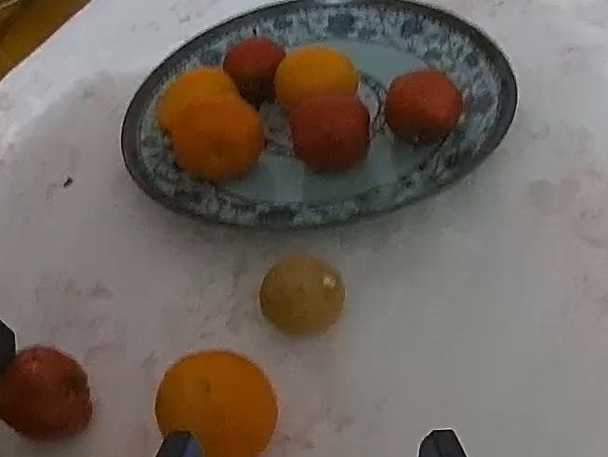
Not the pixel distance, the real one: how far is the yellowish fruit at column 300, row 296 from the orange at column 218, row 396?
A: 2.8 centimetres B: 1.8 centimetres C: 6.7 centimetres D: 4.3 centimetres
D
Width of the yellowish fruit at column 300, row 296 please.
2.7 centimetres
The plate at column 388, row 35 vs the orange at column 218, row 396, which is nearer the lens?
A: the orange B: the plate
A
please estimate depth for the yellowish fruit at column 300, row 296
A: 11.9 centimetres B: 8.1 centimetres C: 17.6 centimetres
C
